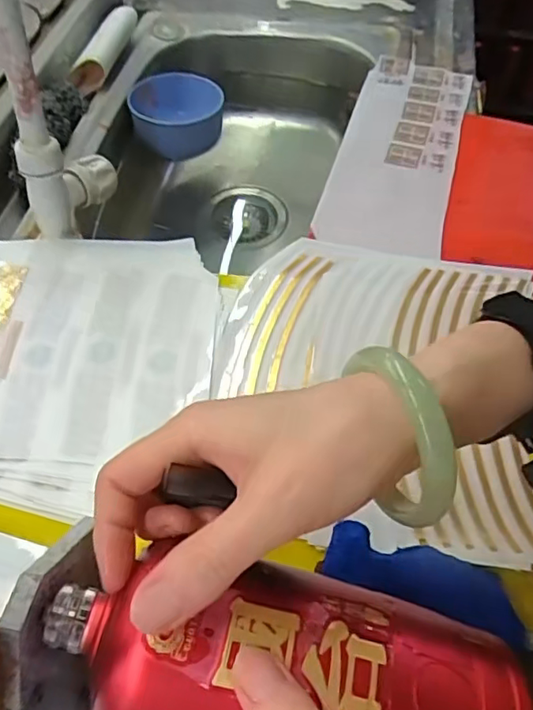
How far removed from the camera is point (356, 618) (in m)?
0.216

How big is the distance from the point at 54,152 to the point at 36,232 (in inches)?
3.49

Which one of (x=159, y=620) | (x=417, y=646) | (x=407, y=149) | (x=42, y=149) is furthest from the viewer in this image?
(x=407, y=149)

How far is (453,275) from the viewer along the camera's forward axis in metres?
0.477

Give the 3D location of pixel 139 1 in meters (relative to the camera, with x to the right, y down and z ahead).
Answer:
(-0.177, -0.488, 0.802)

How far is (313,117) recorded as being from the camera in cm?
75.5

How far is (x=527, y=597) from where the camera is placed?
1.083 feet

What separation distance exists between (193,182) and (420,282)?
0.375 meters

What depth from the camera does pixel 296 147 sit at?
732 mm

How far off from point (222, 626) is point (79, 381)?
0.260m

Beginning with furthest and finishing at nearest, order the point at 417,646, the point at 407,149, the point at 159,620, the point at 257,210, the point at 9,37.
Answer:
the point at 257,210 > the point at 407,149 > the point at 9,37 > the point at 417,646 > the point at 159,620

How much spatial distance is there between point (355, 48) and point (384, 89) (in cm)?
12.6

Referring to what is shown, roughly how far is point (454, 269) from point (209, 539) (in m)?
0.364

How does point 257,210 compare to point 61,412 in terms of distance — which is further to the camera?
point 257,210

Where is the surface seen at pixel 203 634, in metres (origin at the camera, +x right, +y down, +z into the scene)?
(-0.023, 0.099, 0.195)

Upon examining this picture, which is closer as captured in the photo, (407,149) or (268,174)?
(407,149)

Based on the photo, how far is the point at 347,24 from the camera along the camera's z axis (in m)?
0.769

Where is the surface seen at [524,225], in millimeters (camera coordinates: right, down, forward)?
(227, -113, 514)

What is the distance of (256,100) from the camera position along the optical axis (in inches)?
32.06

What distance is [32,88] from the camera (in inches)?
16.31

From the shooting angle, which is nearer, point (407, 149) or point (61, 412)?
point (61, 412)

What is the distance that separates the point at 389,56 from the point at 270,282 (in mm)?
398

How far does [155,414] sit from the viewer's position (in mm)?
396
